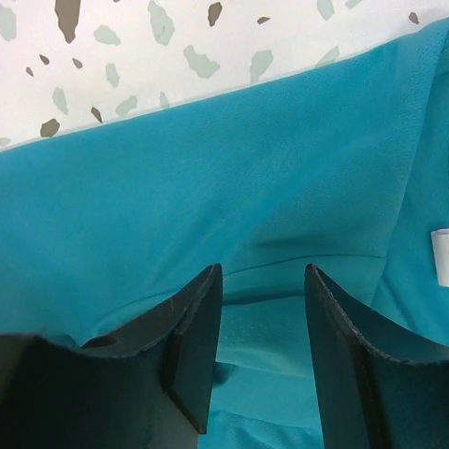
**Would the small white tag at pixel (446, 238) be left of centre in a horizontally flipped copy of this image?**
yes

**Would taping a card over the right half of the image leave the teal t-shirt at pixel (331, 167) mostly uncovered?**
no

